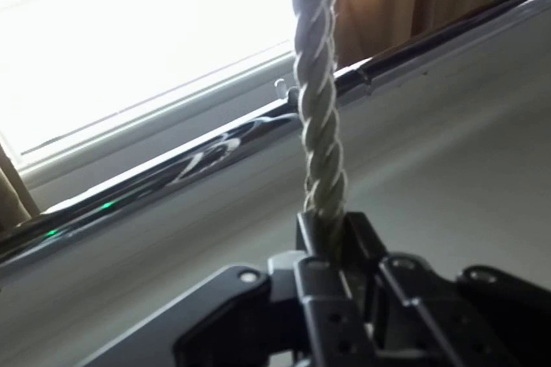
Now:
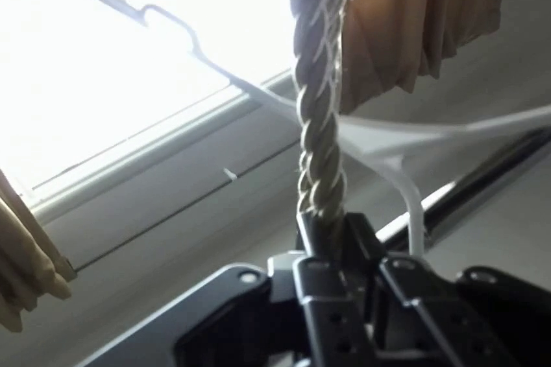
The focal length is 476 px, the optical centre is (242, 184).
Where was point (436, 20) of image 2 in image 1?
[425, 16]
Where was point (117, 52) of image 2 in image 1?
[113, 27]
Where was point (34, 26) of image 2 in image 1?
out of view
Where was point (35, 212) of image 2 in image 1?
[22, 174]
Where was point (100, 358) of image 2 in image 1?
on the gripper
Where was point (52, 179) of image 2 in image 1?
[42, 146]
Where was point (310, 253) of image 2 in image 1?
on the gripper
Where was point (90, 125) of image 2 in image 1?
[83, 97]
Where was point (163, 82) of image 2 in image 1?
[157, 61]
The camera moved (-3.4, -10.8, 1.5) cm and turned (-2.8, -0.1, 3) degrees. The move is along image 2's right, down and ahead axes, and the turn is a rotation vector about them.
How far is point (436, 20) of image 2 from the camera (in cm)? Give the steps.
Same point in image 1: (425, 16)
Lens distortion: small
Corrected for the turn = (425, 16) rotated by (2.8, 0.1, -3) degrees = (420, -20)
Shift in y = -20 - 20 = -40 px
Pixels from centre = -20 - 184 = -204 px
Depth = (focal length × move down - pixels from centre × move ahead) / shift = (476 × (-10.8) - (-204) × 1.5) / (-40) = (-5140.8 - (-306)) / (-40) = -4834.8 / (-40) = 120.9 cm
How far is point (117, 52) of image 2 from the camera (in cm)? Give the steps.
Same point in image 1: (113, 27)
Lens distortion: small
Corrected for the turn = (113, 27) rotated by (2.8, 0.1, -3) degrees = (103, 8)
Shift in y = 8 - 52 = -44 px
Pixels from centre = 8 - 184 = -176 px
Depth = (focal length × move down - pixels from centre × move ahead) / shift = (476 × (-10.8) - (-176) × 1.5) / (-44) = (-5140.8 - (-264)) / (-44) = -4876.8 / (-44) = 110.8 cm
